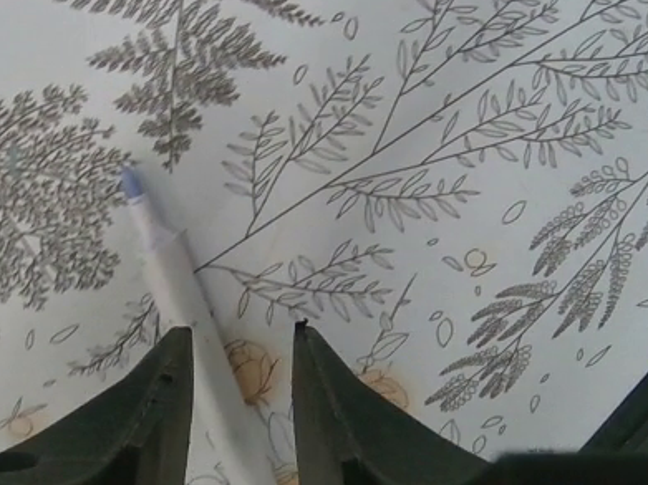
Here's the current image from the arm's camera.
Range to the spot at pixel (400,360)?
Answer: I'd estimate 19.5 cm.
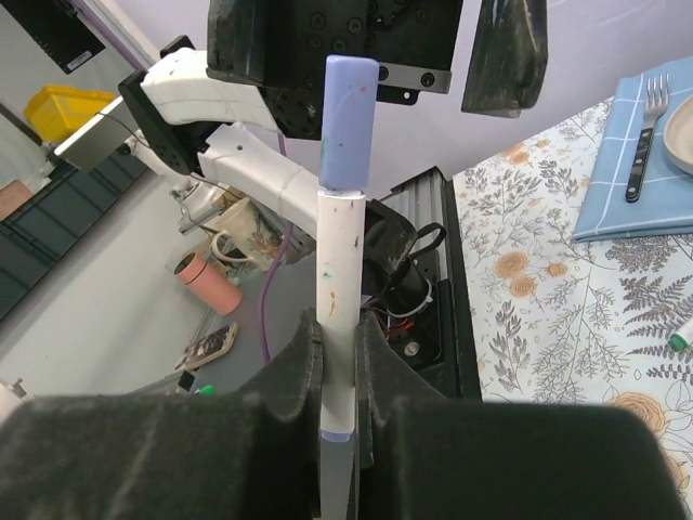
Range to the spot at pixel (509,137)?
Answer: I'd estimate 69.7 cm.
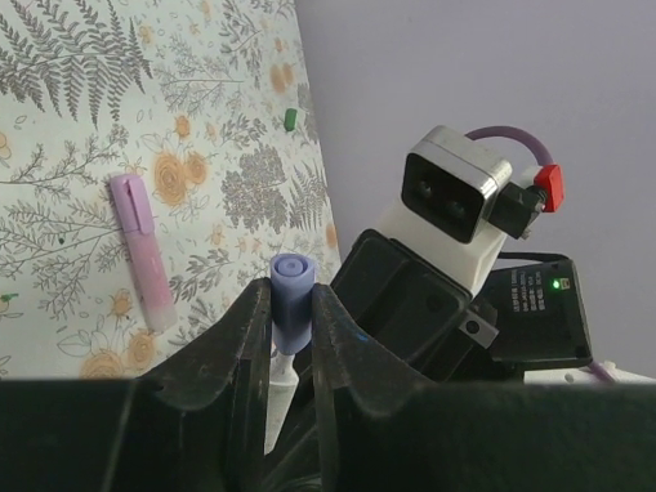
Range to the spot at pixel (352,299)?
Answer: I'd estimate 23.5 cm.
